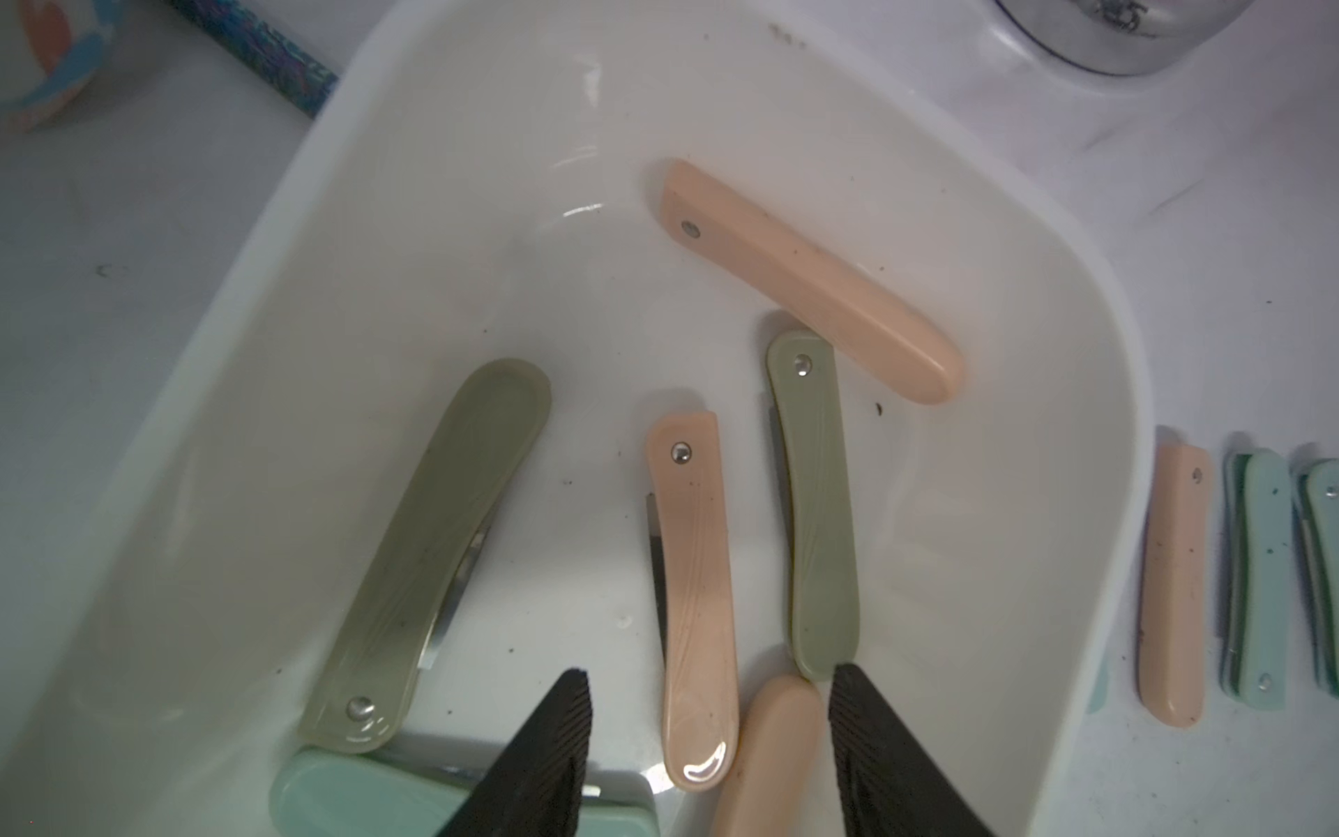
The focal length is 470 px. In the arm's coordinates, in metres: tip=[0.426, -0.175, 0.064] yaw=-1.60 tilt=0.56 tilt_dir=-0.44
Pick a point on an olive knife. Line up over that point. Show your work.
Olive knife: pixel (815, 506)
Where the gripper would land: (661, 621)
Offset right in the picture ≈ 0.045 m
Offset up in the picture ≈ 0.028 m
Picture right, in the arm's axes = (cos(yaw), sin(yaw)) = (cos(-1.60), sin(-1.60)) = (-0.029, -1.000)
Picture up, in the arm's axes = (-sin(yaw), cos(yaw)) = (1.000, -0.029)
Move = offset right × picture right + offset up × picture up = 0.045 × (-0.029, -1.000) + 0.028 × (1.000, -0.029) = (0.027, -0.046) m
New position = tip + move = (0.426, -0.175) + (0.027, -0.046) = (0.453, -0.221) m
Length of the move = √(0.027² + (-0.046)²) = 0.053 m
Lined up already (within 0.02 m)? 0.053 ≥ 0.02, so no
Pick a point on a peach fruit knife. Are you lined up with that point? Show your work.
Peach fruit knife: pixel (692, 602)
Where the gripper would land: (661, 621)
Offset right in the picture ≈ 0.009 m
Offset up in the picture ≈ 0.004 m
Picture right, in the arm's axes = (cos(yaw), sin(yaw)) = (cos(-1.60), sin(-1.60)) = (-0.029, -1.000)
Picture up, in the arm's axes = (-sin(yaw), cos(yaw)) = (1.000, -0.029)
Move = offset right × picture right + offset up × picture up = 0.009 × (-0.029, -1.000) + 0.004 × (1.000, -0.029) = (0.004, -0.009) m
New position = tip + move = (0.426, -0.175) + (0.004, -0.009) = (0.430, -0.184) m
Length of the move = √(0.004² + (-0.009)²) = 0.010 m
Lined up (within 0.02 m)? 0.010 < 0.02, so yes
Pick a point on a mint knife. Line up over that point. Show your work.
Mint knife: pixel (346, 794)
Where the gripper would land: (661, 621)
Offset right in the picture ≈ -0.075 m
Offset up in the picture ≈ -0.031 m
Picture right, in the arm's axes = (cos(yaw), sin(yaw)) = (cos(-1.60), sin(-1.60)) = (-0.029, -1.000)
Picture up, in the arm's axes = (-sin(yaw), cos(yaw)) = (1.000, -0.029)
Move = offset right × picture right + offset up × picture up = -0.075 × (-0.029, -1.000) + (-0.031) × (1.000, -0.029) = (-0.029, 0.076) m
New position = tip + move = (0.426, -0.175) + (-0.029, 0.076) = (0.397, -0.099) m
Length of the move = √((-0.029)² + 0.076²) = 0.081 m
Lined up already (within 0.02 m)? 0.081 ≥ 0.02, so no
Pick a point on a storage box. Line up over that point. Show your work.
Storage box: pixel (1072, 362)
Where the gripper would land: (661, 621)
Offset right in the picture ≈ 0.088 m
Offset up in the picture ≈ 0.064 m
Picture right, in the arm's axes = (cos(yaw), sin(yaw)) = (cos(-1.60), sin(-1.60)) = (-0.029, -1.000)
Picture up, in the arm's axes = (-sin(yaw), cos(yaw)) = (1.000, -0.029)
Move = offset right × picture right + offset up × picture up = 0.088 × (-0.029, -1.000) + 0.064 × (1.000, -0.029) = (0.061, -0.090) m
New position = tip + move = (0.426, -0.175) + (0.061, -0.090) = (0.487, -0.265) m
Length of the move = √(0.061² + (-0.090)²) = 0.109 m
Lined up already (within 0.02 m)? 0.109 ≥ 0.02, so no
